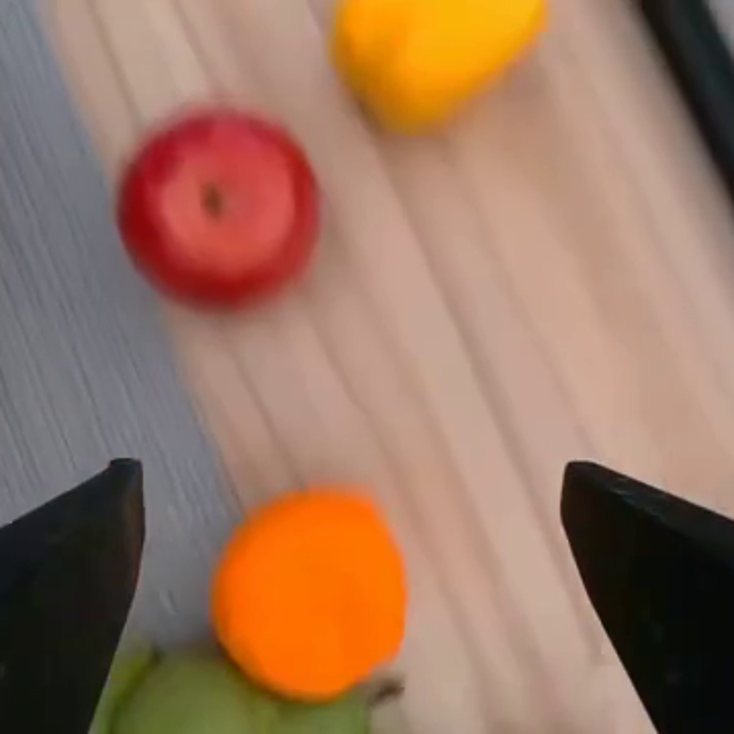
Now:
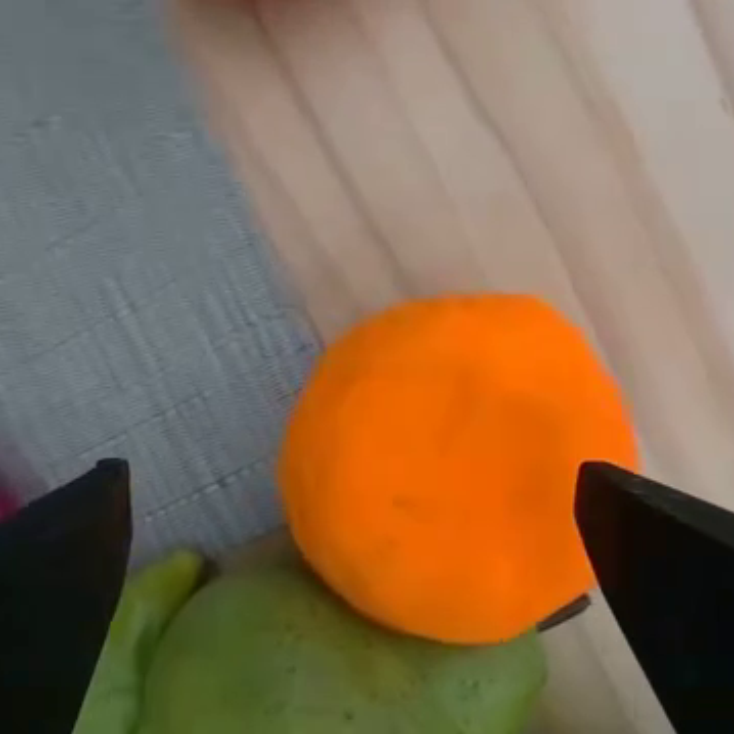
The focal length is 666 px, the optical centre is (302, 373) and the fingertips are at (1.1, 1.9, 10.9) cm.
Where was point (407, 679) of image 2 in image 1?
[280, 722]
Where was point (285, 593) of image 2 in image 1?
[210, 668]
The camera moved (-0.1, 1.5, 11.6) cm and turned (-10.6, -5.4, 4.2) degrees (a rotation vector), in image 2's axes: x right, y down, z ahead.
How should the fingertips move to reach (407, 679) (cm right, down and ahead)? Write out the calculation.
Match in image 1: (280, 722)
Lens distortion: small
Without the rotation = (280, 722) rotated by (10.6, 5.4, -4.2) degrees = (362, 577)
Disparity in y = 577 - 679 = -102 px
Pixels from centre = 577 - 373 = 204 px
Depth = (focal length · move down - pixels from centre · move ahead) / disparity = (666 · 1.5 - 204 · 11.6) / (-102) = (999 - 2366.4) / (-102) = -1367.4 / (-102) = 13.4 cm
Right of the camera = (x - centre x) · depth / focal length = (407 - 302) · 13.4 / 666 = 2.1 cm
Down from the camera = (y - centre y) · depth / focal length = (679 - 373) · 13.4 / 666 = 6.2 cm
Offset = (right, down, depth) - fingertips = (2.1, 6.2, 13.4) - (1.1, 1.9, 10.9) = (1.0, 4.3, 2.5) cm
Would closing now pinch that exact spot? no
